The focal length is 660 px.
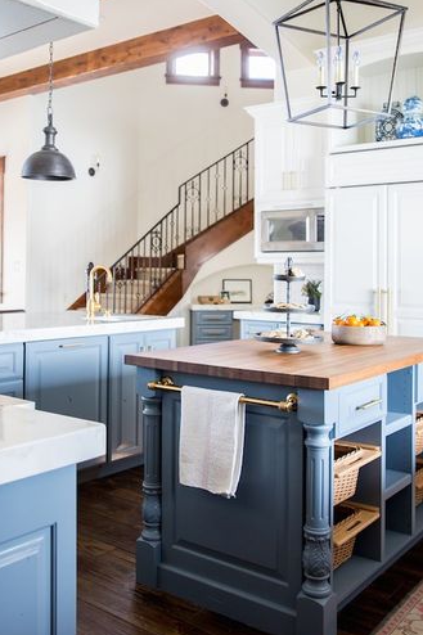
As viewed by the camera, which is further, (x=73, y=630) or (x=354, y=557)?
(x=354, y=557)

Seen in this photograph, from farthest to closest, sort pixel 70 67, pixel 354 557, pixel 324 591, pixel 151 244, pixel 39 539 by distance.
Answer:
pixel 151 244
pixel 70 67
pixel 354 557
pixel 324 591
pixel 39 539

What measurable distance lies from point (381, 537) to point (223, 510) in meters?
0.65

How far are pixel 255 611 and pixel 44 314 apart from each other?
284 cm

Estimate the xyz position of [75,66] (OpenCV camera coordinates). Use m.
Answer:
(-1.48, -2.72, 7.03)

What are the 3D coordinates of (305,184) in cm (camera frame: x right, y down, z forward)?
(77, -110, 538)

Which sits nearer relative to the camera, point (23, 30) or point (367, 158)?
point (23, 30)

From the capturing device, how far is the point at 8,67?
7.55 m

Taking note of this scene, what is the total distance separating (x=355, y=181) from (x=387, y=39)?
1.03 m

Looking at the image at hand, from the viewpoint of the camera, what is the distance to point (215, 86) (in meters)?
9.73

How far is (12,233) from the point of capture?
8.06m

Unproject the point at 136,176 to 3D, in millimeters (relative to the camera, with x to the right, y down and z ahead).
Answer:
(-1104, -2088, 9685)

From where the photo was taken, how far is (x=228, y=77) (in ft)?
31.9

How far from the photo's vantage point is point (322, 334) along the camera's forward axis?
3.42m

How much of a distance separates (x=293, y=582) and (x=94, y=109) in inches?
309

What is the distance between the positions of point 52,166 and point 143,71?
5502mm

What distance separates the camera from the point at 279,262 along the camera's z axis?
5.70 m

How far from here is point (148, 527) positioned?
262 centimetres

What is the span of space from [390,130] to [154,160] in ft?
18.1

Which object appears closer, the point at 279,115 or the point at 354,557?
the point at 354,557

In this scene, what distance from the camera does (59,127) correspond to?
834 centimetres

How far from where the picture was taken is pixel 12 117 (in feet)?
26.4

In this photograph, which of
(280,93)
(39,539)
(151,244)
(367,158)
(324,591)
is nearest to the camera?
(39,539)
